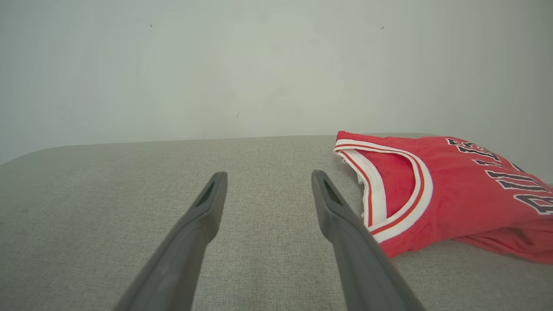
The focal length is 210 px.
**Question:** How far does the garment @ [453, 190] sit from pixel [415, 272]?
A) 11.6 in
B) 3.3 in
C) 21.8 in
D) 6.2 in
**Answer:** B

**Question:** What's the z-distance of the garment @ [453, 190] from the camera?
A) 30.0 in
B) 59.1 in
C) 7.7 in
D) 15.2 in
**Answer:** C

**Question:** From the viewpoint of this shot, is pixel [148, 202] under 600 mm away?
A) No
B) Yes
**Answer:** B

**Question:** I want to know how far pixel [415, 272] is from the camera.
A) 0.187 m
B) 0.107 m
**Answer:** A

